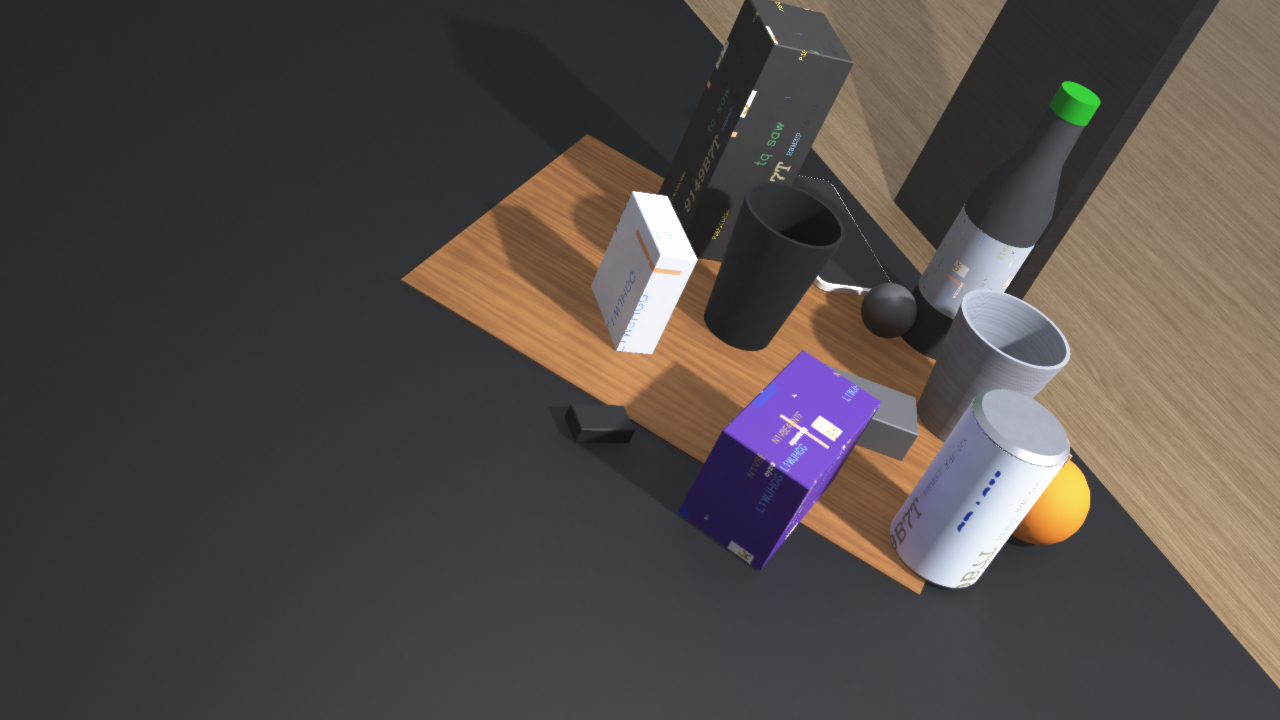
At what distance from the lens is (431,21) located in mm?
1288

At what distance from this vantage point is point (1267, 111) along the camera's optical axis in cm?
391.0

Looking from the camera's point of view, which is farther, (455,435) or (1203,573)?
(1203,573)

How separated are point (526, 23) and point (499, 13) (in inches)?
1.01

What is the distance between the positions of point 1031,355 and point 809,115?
23.8 centimetres

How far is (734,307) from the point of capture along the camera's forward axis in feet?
3.475

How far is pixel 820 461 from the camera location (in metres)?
0.891

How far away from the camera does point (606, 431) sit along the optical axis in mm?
942

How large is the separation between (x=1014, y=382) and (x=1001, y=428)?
14.4 cm

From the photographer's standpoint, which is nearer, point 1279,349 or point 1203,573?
point 1203,573

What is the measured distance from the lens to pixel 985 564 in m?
0.953

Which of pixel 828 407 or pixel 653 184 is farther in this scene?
pixel 653 184

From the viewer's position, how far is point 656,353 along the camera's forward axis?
1041 millimetres

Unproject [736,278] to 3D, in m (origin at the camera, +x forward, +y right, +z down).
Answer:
(1.048, 0.068, -0.057)

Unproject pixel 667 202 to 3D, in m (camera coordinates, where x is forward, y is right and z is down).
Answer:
(1.027, 0.019, -0.108)

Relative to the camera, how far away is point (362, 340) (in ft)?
3.088

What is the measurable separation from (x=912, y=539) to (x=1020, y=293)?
169.8 centimetres
